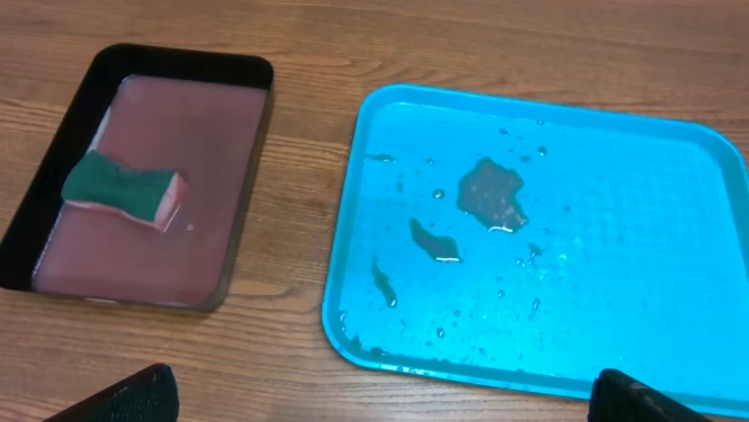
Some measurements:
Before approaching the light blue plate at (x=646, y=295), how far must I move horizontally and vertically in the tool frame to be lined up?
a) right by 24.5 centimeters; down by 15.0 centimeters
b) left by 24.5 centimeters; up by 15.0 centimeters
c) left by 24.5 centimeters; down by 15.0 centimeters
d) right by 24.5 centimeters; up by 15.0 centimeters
a
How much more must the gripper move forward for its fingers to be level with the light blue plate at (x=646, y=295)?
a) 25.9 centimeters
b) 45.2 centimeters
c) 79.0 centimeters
a
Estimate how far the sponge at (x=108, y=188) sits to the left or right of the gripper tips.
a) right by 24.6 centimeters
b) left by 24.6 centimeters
b
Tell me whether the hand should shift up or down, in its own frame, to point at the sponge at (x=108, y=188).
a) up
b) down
b
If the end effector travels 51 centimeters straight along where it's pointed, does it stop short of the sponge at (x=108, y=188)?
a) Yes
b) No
b
